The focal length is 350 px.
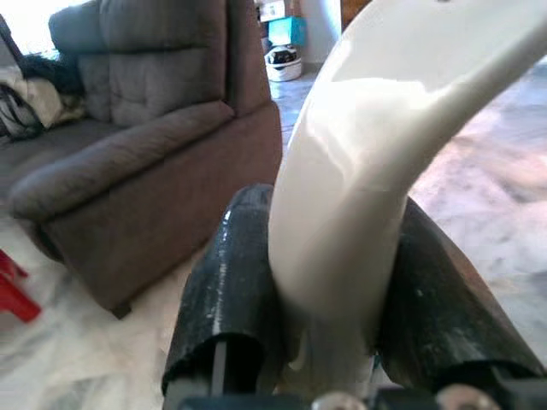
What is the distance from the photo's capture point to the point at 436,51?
0.070 meters

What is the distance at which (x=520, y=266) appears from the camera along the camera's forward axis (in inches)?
40.67

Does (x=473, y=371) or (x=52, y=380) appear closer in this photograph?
(x=473, y=371)

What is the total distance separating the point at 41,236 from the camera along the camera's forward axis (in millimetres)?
1015

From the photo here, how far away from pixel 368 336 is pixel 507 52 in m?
0.059

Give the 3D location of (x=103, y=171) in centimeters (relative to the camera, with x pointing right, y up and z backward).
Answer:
(-44.8, 7.7, -91.5)

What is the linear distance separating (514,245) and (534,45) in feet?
4.195

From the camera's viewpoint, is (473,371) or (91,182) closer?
(473,371)

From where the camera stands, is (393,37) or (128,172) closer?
(393,37)

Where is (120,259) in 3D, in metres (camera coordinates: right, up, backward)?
(-0.445, -0.172, -1.011)

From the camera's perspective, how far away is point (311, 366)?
6.9cm

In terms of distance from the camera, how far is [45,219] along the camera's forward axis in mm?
871

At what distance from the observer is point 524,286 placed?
0.973 meters

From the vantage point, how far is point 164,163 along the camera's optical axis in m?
1.018

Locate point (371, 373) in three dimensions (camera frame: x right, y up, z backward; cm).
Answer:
(2.0, -3.6, -7.3)

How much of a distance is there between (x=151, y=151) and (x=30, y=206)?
32.3 cm

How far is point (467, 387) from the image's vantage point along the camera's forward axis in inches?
2.99

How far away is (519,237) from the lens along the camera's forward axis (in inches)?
44.39

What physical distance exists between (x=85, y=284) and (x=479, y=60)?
3.693 feet

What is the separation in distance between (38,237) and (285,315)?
1.197 metres

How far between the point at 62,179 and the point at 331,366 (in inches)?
38.70
